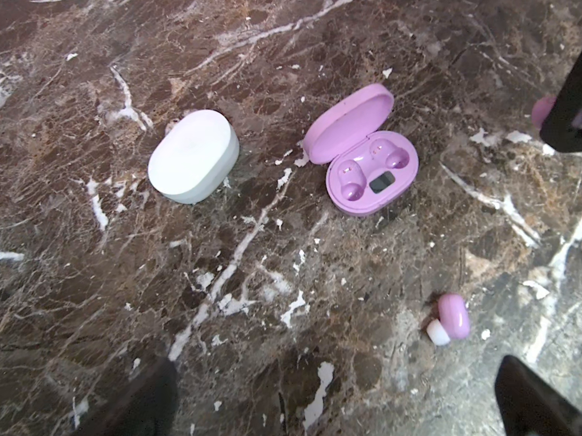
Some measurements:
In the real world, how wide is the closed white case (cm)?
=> 5.8 centimetres
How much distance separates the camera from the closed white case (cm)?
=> 20.3 centimetres
